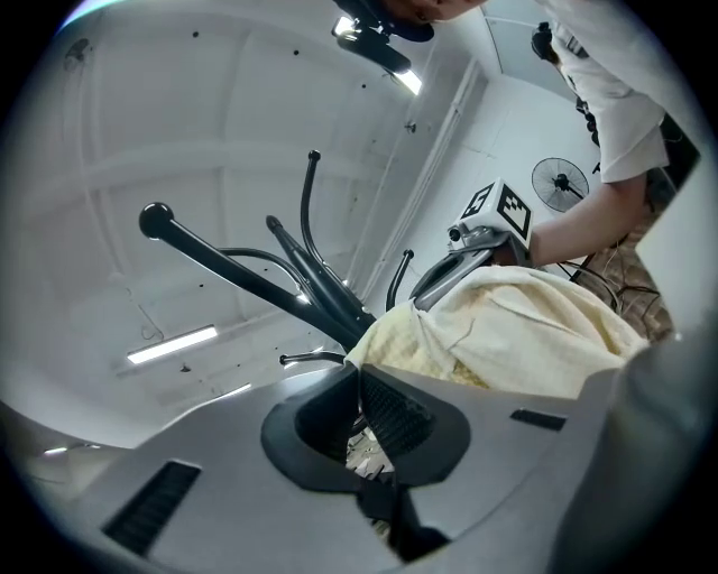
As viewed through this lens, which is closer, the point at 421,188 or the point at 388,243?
the point at 421,188

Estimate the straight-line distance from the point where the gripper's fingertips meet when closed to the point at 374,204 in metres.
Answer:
2.678

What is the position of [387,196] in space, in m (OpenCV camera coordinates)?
(0.570, -1.712, 3.102)

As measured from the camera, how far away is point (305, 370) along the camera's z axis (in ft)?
17.178

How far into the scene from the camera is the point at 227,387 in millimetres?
3472

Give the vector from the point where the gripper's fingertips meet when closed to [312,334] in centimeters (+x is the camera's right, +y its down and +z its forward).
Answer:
(-140.4, 150.0, 480.2)

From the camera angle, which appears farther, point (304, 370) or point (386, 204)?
point (304, 370)

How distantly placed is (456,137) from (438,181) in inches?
34.71

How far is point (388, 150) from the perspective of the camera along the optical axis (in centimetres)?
269.4

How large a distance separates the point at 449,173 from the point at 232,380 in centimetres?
680.4

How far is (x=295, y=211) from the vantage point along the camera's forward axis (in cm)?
247.1

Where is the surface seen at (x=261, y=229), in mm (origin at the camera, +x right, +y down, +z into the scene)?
(-1443, -812, 2272)

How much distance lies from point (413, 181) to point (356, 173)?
1.168m

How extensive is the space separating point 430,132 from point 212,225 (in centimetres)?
373.5

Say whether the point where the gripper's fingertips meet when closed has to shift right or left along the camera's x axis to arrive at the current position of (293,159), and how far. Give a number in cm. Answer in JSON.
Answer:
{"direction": "left", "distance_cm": 89.8}

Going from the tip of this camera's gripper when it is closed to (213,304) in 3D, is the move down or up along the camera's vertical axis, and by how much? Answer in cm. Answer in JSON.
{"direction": "down", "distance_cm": 29.3}

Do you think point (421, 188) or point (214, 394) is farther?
point (214, 394)

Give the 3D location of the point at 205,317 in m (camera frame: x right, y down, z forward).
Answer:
(-2.598, 0.588, 2.282)

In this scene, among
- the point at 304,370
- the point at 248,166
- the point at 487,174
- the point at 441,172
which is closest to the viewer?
the point at 248,166

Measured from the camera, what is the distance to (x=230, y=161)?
145.1 centimetres

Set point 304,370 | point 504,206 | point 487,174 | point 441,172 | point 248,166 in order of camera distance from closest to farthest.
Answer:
point 504,206
point 248,166
point 487,174
point 441,172
point 304,370

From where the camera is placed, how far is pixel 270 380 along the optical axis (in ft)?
15.221

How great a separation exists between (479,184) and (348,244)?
2.778 metres

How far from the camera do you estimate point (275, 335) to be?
3.763 m

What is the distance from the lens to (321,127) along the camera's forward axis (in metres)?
1.824

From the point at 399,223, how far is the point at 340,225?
1.176 metres

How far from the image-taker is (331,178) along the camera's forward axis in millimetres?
2494
